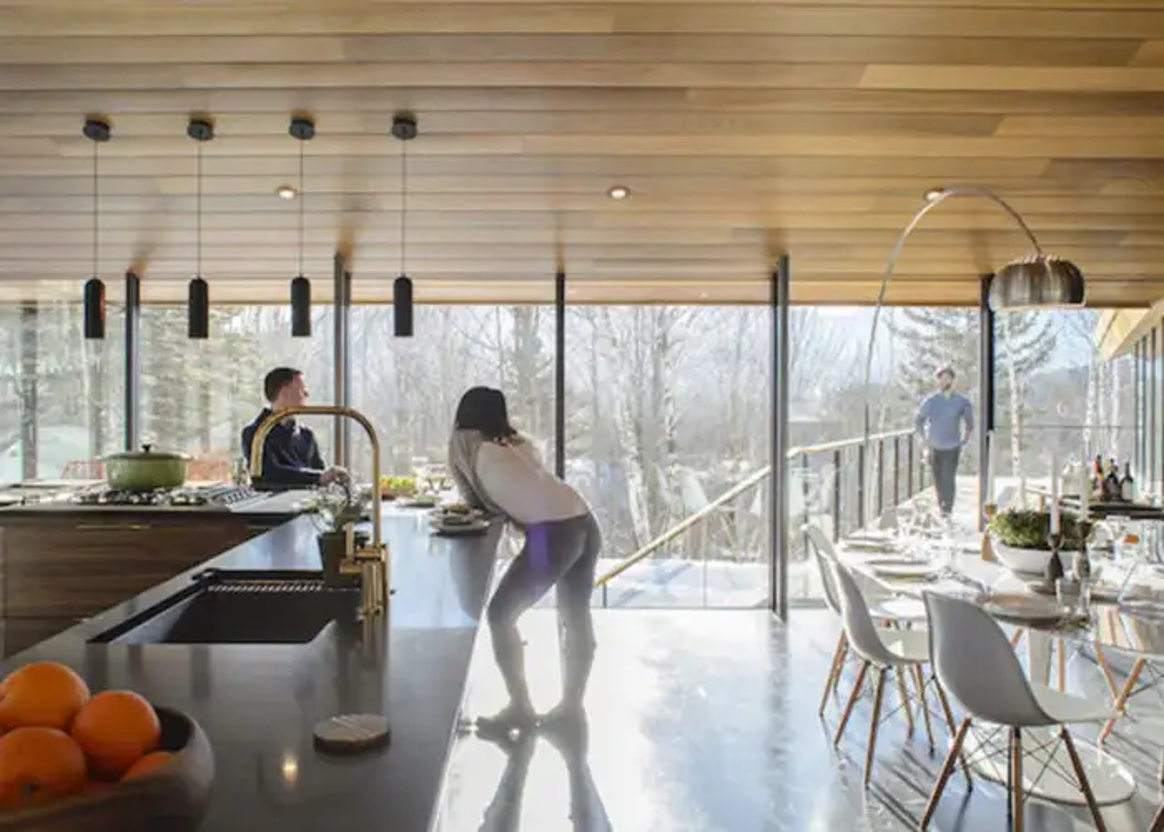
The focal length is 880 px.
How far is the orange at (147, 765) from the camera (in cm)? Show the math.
Endpoints: (121, 778), (172, 756)
Actual size ≈ 5.7 cm
Size in pixels = √((172 - 121)² + (778 - 756)²) = 56 px
Distance from the camera = focal length · actual size / size in pixels = 880 · 5.7 / 56 = 89.6 cm
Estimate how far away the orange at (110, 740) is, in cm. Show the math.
Endpoints: (88, 765), (155, 710)
Actual size ≈ 9.1 cm
Size in pixels = √((155 - 88)² + (765 - 710)²) = 87 px
Distance from the camera = focal length · actual size / size in pixels = 880 · 9.1 / 87 = 92.0 cm
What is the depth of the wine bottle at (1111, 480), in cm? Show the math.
Endpoints: (1110, 459), (1112, 501)
Actual size ≈ 27.1 cm
Size in pixels = √((1112 - 1110)² + (501 - 459)²) = 42 px
Distance from the camera = focal length · actual size / size in pixels = 880 · 27.1 / 42 = 567.8 cm
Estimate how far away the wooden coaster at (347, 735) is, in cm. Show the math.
Endpoints: (313, 736), (390, 731)
Actual size ≈ 10.8 cm
Size in pixels = √((390 - 313)² + (736 - 731)²) = 77 px
Distance from the camera = focal length · actual size / size in pixels = 880 · 10.8 / 77 = 123.4 cm
